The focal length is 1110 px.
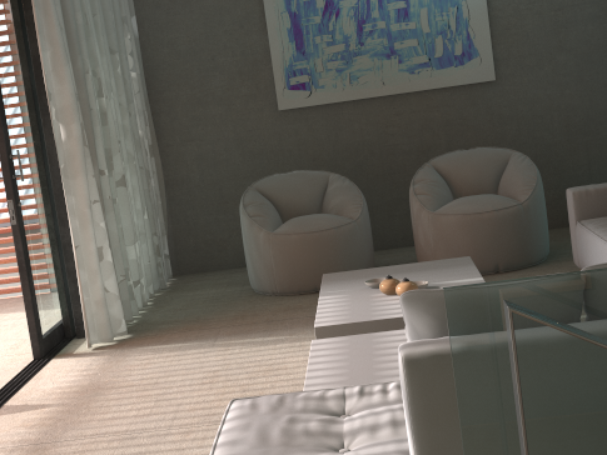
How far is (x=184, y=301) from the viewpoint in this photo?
7.90m

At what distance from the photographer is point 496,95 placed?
8771mm

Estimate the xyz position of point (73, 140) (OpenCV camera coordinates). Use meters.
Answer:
(-1.40, -0.53, 6.64)

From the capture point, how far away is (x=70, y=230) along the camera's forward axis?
6633 millimetres

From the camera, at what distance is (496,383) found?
235 centimetres

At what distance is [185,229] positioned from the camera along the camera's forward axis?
904 cm

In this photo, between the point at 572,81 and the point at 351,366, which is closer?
the point at 351,366

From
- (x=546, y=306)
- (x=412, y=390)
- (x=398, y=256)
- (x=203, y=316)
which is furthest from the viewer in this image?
(x=398, y=256)

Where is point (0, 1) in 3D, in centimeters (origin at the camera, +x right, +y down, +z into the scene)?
(-188, -140, 678)

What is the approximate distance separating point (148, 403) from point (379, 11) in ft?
14.4

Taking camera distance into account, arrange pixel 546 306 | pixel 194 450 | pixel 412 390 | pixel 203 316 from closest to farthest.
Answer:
pixel 546 306 → pixel 412 390 → pixel 194 450 → pixel 203 316

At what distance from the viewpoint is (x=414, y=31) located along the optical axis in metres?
8.71

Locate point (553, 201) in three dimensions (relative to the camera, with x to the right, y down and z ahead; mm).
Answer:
(1980, -205, 8865)

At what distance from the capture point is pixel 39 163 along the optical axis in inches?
275

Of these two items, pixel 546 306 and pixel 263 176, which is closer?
pixel 546 306

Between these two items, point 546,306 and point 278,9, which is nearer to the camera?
point 546,306

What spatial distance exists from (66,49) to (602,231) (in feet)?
10.9

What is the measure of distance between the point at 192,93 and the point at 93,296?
8.64 ft

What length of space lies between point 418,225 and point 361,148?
143 cm

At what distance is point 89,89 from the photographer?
23.1 feet

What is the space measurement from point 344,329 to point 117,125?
118 inches

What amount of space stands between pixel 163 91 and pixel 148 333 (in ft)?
8.51

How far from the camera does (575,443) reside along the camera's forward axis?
2363mm
